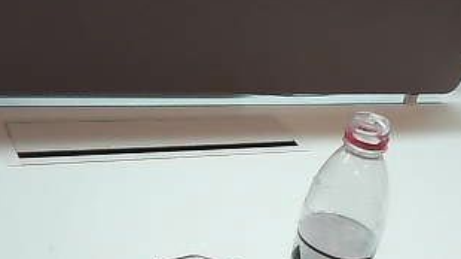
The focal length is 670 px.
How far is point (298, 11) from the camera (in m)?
0.979
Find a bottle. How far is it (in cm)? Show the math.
Location: (345, 203)
Edges: (297, 234), (374, 255)
Size in pixels = √((374 − 297)² + (255 − 234)²) = 80 px
Actual size ≈ 6.1 cm
Depth = focal length × actual size ÷ size in pixels = 670 × 6.1 ÷ 80 = 51.1 cm
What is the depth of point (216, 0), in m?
0.915
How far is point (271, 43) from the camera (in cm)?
99.7
